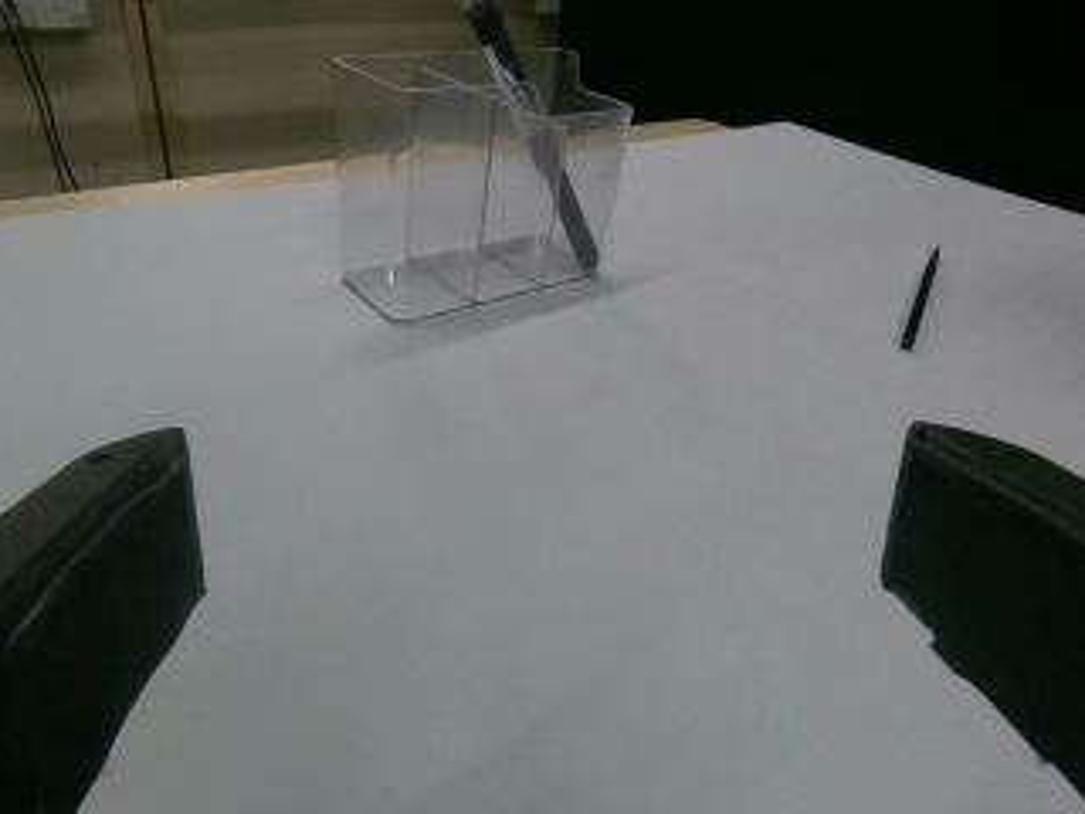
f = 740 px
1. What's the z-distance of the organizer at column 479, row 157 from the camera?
0.304 meters
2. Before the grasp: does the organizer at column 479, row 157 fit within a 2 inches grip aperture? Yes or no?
no
